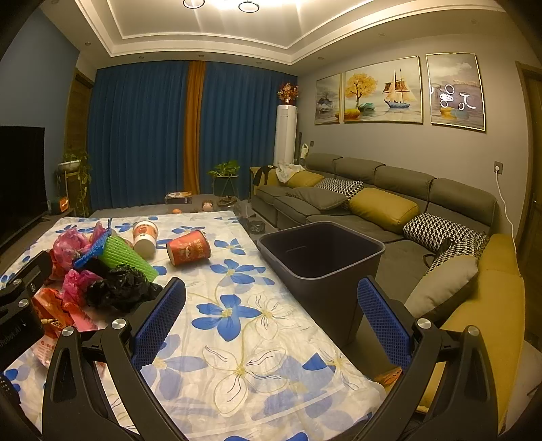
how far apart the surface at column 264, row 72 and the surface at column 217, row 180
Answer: 9.4 ft
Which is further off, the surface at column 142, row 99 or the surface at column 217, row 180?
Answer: the surface at column 142, row 99
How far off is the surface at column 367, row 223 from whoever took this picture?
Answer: 5.5 ft
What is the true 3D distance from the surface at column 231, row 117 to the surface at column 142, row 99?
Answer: 5.1 ft
